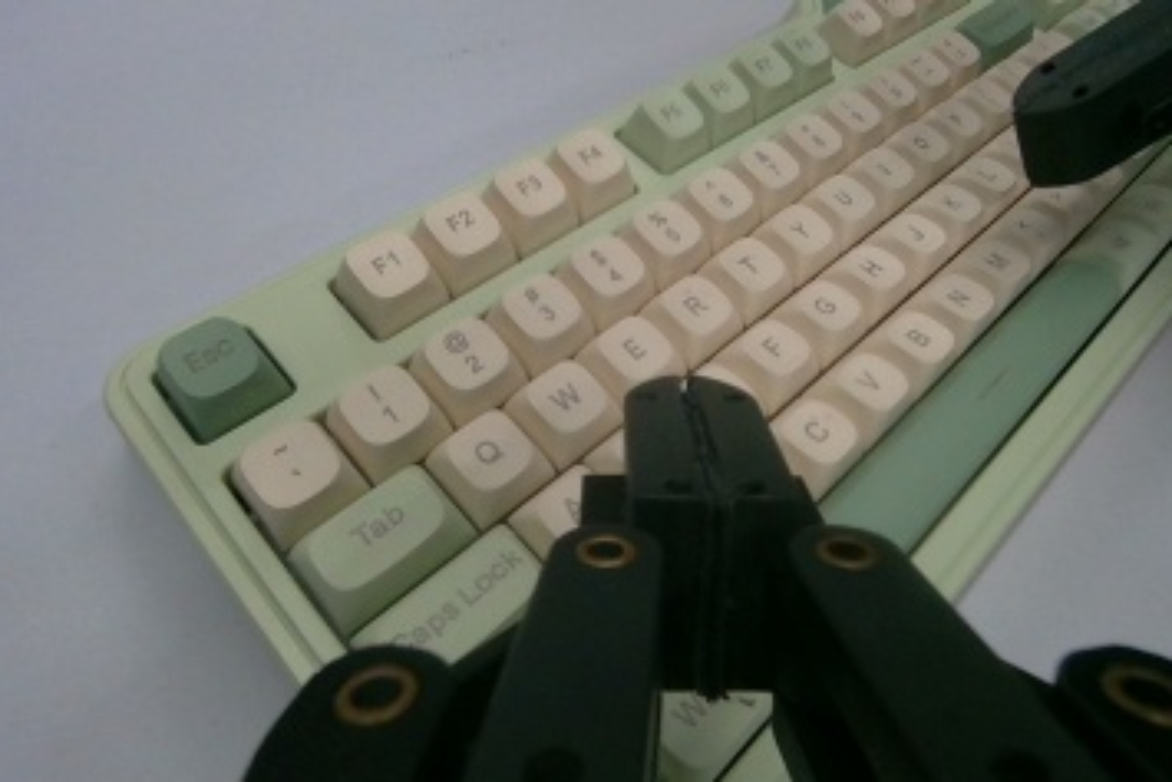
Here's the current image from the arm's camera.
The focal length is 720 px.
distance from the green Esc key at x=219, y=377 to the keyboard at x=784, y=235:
12.5 cm.
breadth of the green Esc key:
1.8 cm.
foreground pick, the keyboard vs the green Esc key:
The green Esc key.
